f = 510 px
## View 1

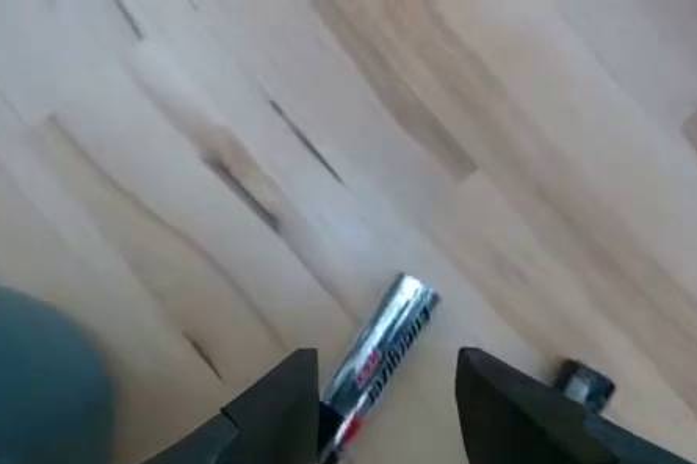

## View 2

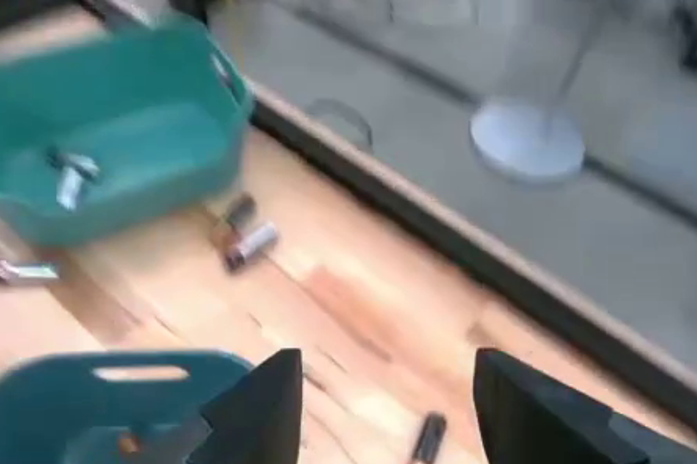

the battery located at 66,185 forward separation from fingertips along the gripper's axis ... 12.2 in.
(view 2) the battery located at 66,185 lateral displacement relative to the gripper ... 9.1 in to the left.
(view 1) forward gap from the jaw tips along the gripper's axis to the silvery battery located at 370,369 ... 0.6 in.
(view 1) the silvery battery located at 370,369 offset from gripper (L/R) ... 0.1 in to the left.
